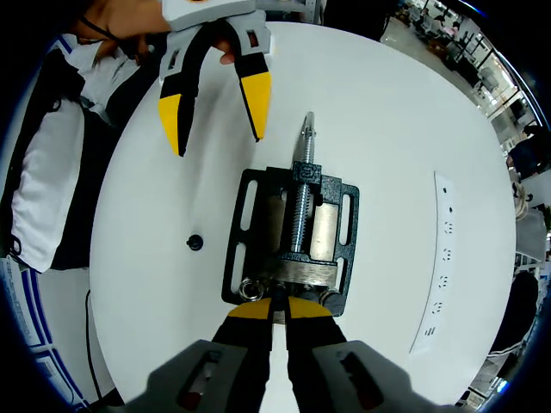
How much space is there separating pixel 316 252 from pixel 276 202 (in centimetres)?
6.2

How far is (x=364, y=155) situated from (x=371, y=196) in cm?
5.7

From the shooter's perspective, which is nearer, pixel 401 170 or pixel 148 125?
pixel 401 170

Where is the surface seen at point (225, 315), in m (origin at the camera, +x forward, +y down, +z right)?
(0.180, 0.120, -0.062)

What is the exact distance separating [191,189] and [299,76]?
0.250m

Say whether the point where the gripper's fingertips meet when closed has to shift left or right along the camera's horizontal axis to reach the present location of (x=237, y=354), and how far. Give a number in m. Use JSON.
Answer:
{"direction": "left", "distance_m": 0.020}

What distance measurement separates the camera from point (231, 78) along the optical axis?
9.62 inches

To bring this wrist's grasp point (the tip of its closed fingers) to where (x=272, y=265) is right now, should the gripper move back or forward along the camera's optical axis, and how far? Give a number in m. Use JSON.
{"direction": "forward", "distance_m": 0.023}

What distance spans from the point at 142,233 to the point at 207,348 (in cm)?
21.7

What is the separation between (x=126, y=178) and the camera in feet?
0.700

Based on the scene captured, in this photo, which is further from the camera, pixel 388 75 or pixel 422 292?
pixel 388 75

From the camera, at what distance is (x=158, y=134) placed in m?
0.226

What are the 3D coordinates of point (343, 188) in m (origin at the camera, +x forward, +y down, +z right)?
(0.200, -0.028, 0.075)

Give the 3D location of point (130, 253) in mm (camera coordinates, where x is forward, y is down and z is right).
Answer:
(192, 59, -213)

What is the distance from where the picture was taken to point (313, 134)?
18.0 cm

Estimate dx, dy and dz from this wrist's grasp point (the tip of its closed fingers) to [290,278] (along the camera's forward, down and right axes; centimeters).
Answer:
(2.0, -0.6, 0.6)

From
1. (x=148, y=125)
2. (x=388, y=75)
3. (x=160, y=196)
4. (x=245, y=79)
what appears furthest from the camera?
(x=388, y=75)

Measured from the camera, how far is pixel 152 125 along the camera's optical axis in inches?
9.09

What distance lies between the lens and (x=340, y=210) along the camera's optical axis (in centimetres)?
18.2

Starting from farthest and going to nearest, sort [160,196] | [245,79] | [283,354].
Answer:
[160,196], [283,354], [245,79]

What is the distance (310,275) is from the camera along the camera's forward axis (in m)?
0.146

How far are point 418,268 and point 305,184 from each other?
197 millimetres

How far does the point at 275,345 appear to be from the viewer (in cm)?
17.3

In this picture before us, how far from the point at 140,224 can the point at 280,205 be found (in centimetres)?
19.6

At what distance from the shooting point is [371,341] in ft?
0.556

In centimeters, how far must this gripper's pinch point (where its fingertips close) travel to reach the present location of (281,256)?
3.5

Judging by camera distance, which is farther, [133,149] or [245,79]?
[133,149]
